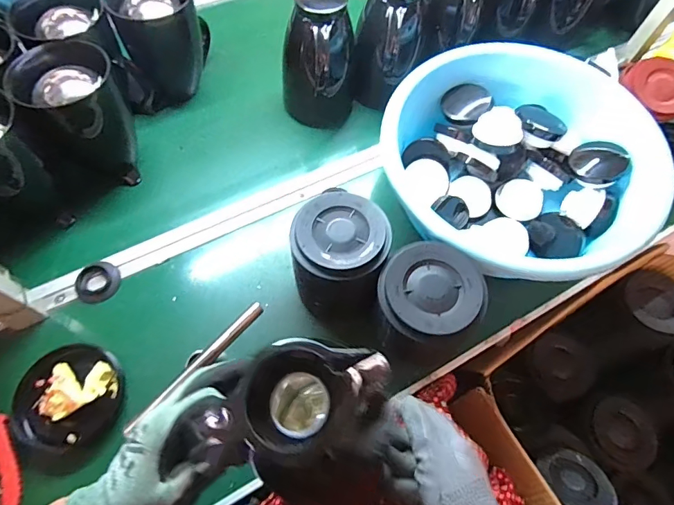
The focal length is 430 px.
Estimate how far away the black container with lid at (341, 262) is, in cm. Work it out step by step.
Opposite edges: (340, 189), (340, 315)
True size ≈ 16.6 cm
Size in the image = 315 - 189 = 126 px
Depth = focal length · true size / size in the image = 430 · 16.6 / 126 = 56.7 cm
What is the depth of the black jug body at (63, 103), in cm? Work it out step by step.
Opposite edges: (14, 60), (140, 180)
True size ≈ 25.1 cm
Size in the image = √((140 - 14)² + (180 - 60)²) = 174 px
Depth = focal length · true size / size in the image = 430 · 25.1 / 174 = 62.0 cm
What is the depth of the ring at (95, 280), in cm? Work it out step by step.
Opposite edges: (74, 283), (121, 282)
True size ≈ 6.4 cm
Size in the image = √((121 - 74)² + (283 - 282)²) = 47 px
Depth = focal length · true size / size in the image = 430 · 6.4 / 47 = 58.6 cm
